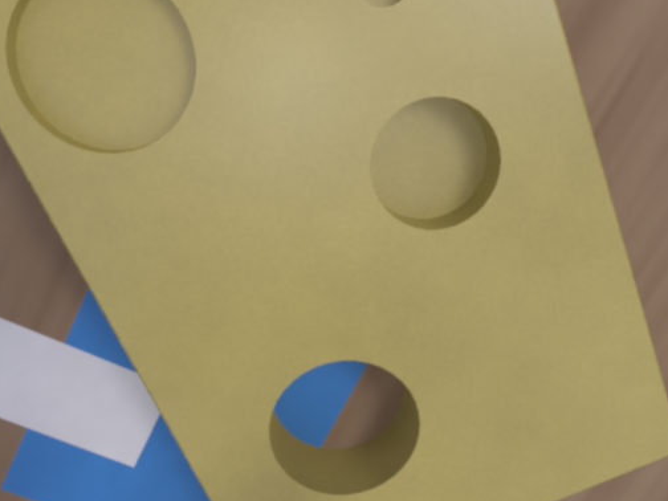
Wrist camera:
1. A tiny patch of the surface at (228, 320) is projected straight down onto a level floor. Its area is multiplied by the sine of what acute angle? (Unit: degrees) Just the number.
90
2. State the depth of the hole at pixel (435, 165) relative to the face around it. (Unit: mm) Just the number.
8
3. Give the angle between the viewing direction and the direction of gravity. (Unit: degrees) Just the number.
16
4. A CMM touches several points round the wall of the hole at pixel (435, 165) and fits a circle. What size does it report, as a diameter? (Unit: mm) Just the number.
22
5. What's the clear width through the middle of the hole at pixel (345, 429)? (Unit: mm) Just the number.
28
